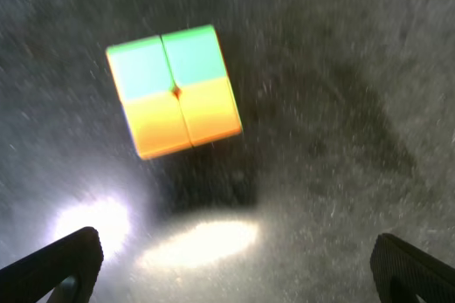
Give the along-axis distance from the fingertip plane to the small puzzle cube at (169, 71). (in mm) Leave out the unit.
61
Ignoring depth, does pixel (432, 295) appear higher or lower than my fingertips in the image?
lower
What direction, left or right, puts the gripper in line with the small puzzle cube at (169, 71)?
left
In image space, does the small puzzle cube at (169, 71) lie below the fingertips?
no
